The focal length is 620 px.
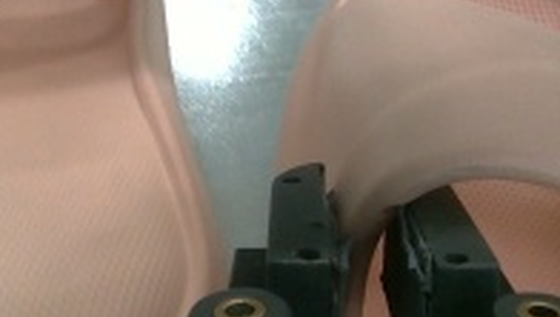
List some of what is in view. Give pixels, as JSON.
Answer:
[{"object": "pink slipper", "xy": [552, 155]}]

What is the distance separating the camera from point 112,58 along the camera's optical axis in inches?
8.18

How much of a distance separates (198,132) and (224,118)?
0.48 inches

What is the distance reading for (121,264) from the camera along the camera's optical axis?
0.153 meters

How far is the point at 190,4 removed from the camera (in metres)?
0.284

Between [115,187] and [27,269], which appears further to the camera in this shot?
[115,187]

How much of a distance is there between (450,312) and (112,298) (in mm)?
93

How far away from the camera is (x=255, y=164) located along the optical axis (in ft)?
0.735

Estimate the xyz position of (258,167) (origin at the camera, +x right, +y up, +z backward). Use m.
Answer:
(-0.007, -0.004, -0.223)

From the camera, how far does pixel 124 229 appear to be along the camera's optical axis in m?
0.160

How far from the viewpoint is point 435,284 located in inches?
3.06

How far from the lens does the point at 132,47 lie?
20.9cm

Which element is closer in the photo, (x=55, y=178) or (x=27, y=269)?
(x=27, y=269)

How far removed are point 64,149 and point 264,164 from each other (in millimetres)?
72

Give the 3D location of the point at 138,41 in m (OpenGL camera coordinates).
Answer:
(-0.045, 0.037, -0.209)

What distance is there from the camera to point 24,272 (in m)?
0.148

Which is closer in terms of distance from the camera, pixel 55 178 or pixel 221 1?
pixel 55 178

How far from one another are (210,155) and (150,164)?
0.157 feet
